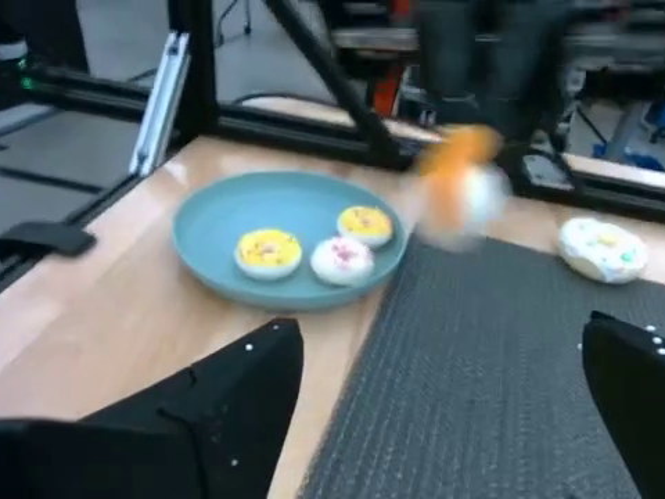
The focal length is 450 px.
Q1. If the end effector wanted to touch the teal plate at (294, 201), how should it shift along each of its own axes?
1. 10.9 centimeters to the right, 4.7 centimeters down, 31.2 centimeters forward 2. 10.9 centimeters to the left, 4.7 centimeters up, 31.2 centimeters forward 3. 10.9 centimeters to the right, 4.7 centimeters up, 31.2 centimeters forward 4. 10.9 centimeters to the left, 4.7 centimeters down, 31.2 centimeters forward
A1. 4.

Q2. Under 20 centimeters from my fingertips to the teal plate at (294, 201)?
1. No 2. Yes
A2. 1.

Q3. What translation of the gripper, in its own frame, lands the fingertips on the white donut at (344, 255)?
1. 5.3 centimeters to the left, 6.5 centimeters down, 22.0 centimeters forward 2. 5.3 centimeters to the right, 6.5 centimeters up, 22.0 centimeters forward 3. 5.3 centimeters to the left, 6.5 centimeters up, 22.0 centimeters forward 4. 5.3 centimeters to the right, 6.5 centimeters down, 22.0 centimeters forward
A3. 1.

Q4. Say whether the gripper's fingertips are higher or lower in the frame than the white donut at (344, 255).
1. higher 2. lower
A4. 2.

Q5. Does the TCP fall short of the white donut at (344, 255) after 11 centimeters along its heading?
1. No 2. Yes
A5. 2.

